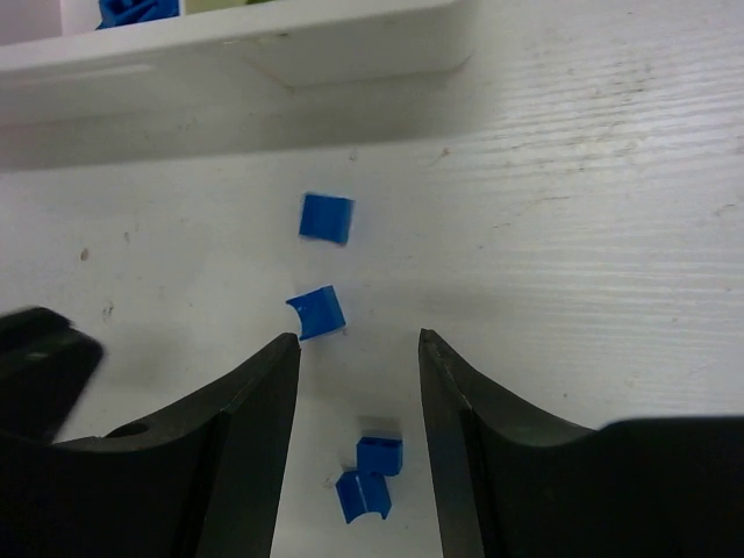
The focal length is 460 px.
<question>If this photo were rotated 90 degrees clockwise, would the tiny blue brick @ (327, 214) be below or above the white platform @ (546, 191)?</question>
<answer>above</answer>
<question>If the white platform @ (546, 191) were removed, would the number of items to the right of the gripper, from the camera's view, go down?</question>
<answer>yes</answer>
